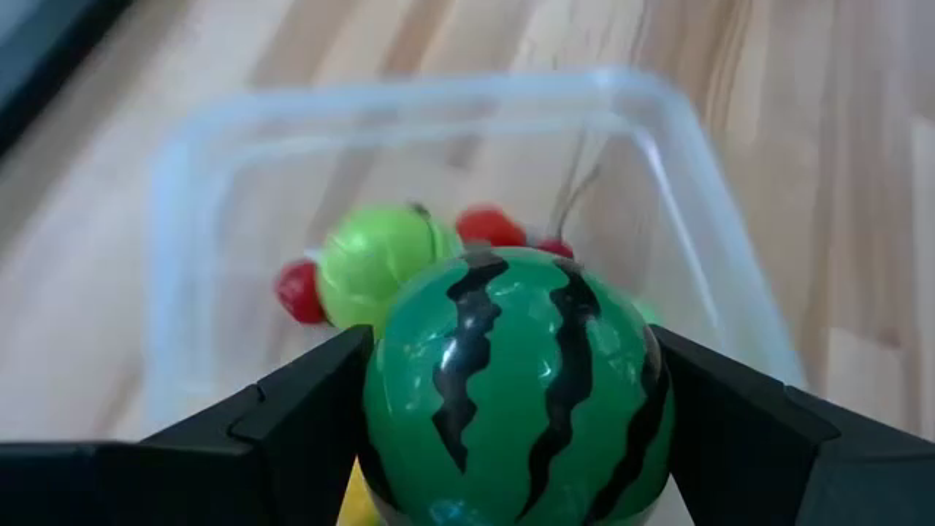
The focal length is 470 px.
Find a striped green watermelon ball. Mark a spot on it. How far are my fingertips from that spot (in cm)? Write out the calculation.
Where the fingertips would meet: pixel (515, 350), depth ≈ 11.0 cm
Striped green watermelon ball: pixel (512, 371), depth ≈ 7.0 cm
Ahead = object depth - fingertip depth = 7.0 - 11.0 = -4.0 cm
Right of the fingertips ≈ -0.4 cm
Down from the fingertips ≈ -0.4 cm
Distance = √(ahead² + right² + down²) = √((-4.0)² + (-0.4)² + (-0.4)²) = 4.0 cm
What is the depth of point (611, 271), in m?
0.212
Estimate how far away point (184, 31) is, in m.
0.230
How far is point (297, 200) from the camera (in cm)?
20.7
